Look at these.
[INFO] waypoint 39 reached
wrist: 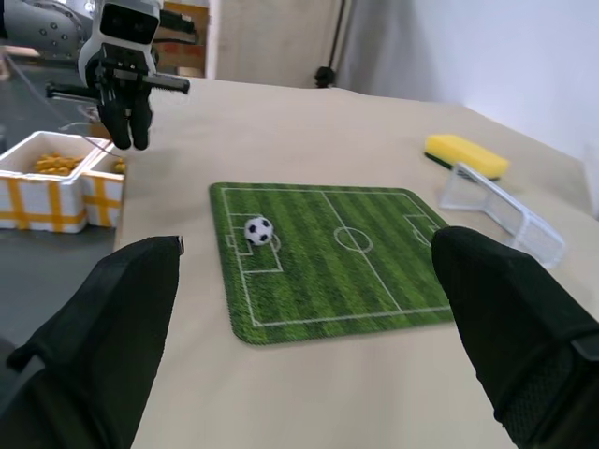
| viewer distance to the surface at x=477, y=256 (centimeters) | 8.0 |
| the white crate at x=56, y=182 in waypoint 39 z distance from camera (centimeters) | 125.3 |
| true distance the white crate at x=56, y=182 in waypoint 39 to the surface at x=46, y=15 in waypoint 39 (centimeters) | 106.9 |
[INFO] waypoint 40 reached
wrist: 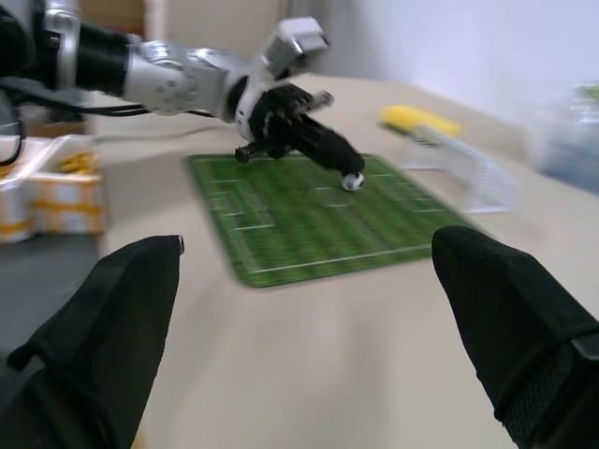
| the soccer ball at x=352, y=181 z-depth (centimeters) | 35.9 |
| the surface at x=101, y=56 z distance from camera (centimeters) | 30.2 |
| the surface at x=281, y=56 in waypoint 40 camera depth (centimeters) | 30.9 |
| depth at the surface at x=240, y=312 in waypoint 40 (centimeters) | 20.9 |
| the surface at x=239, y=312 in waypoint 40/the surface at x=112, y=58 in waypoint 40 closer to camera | surface at x=239, y=312 in waypoint 40 |
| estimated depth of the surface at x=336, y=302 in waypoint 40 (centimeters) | 22.8 |
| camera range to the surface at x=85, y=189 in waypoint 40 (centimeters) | 23.8 |
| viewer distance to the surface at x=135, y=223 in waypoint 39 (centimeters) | 30.2 |
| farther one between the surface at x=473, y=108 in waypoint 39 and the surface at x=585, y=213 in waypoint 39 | surface at x=473, y=108 in waypoint 39 |
